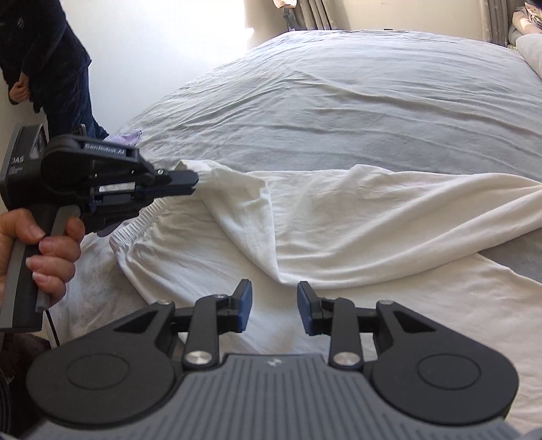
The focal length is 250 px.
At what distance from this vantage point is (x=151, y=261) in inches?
9.62

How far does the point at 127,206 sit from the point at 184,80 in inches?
67.28

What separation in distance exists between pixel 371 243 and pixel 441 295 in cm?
6.8

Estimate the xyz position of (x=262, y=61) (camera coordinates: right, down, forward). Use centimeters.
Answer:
(-4.2, -64.3, 84.3)

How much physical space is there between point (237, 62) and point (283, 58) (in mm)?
321

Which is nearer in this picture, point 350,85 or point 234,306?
point 234,306

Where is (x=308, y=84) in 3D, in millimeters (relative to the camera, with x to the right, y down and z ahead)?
(77, -306, 483)

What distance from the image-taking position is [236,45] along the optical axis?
1727 mm

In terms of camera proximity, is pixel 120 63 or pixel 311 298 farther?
pixel 120 63

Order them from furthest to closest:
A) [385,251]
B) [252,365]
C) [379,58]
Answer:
1. [379,58]
2. [385,251]
3. [252,365]

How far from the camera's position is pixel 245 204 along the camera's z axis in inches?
9.60

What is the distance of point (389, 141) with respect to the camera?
273 mm

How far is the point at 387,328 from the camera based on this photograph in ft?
0.222

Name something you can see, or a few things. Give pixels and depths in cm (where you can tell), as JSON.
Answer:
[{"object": "elastic waistband", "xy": [135, 223]}, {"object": "grey bed sheet", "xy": [305, 102], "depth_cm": 41.7}, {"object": "white garment", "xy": [339, 237], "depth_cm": 19.8}]

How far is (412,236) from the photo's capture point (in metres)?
0.174

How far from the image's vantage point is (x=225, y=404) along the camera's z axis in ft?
0.137

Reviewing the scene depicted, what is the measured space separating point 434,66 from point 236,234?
0.630 metres

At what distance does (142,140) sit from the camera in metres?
0.576
